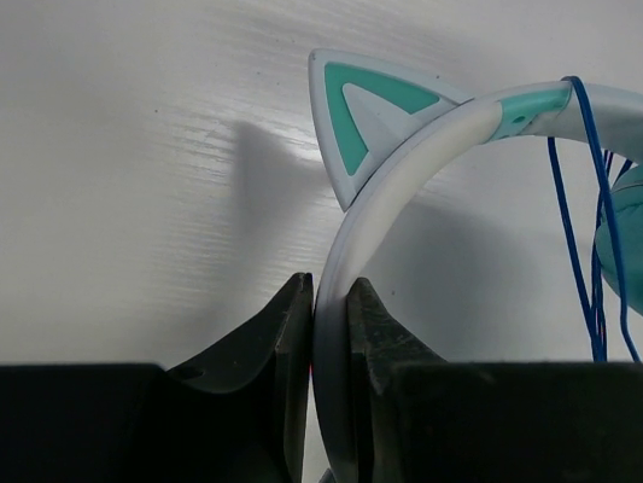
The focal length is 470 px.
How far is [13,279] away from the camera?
164 millimetres

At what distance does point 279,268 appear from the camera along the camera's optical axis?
198mm

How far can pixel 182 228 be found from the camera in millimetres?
184

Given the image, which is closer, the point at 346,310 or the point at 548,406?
the point at 548,406

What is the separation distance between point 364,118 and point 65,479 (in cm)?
12.0

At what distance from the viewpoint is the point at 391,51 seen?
0.720 ft

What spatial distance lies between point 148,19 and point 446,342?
191 mm

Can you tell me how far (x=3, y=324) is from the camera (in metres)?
0.163

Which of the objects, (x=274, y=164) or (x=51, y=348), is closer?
(x=51, y=348)

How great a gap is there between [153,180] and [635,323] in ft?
0.940

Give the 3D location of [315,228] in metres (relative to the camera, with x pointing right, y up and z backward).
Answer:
(-0.002, 0.006, -0.204)

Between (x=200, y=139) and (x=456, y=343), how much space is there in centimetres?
15.3

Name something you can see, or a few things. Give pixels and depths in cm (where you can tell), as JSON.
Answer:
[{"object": "thin blue cord", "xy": [597, 260]}, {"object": "teal cat-ear point", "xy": [363, 116], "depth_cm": 13.6}, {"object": "pale headband", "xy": [393, 176], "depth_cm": 12.5}, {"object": "ear cup", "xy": [637, 240], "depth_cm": 14.4}]

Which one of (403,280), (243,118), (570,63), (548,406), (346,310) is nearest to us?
(548,406)

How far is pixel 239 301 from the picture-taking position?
19.2 centimetres

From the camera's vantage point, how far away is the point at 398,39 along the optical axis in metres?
0.221

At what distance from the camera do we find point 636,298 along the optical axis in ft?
0.522

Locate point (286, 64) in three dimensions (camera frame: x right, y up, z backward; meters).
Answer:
(-0.015, 0.075, -0.200)
